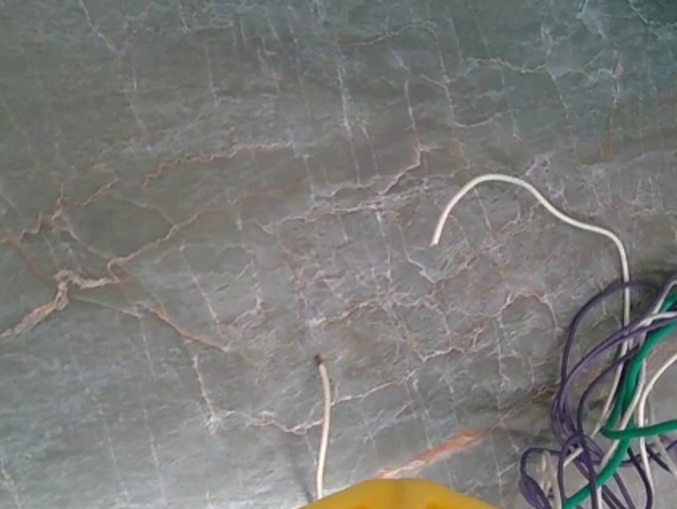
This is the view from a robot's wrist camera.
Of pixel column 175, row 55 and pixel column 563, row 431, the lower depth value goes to pixel column 175, row 55.
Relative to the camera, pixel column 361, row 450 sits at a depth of 0.194m.
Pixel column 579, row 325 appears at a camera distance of 0.224m.
